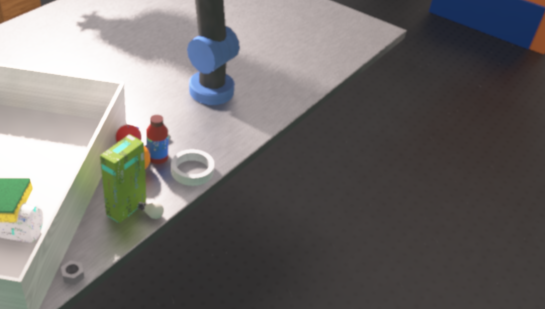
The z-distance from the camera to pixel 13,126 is five feet.
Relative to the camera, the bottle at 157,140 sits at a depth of five feet.
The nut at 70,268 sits four feet from the camera.
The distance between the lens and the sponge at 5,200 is four feet.
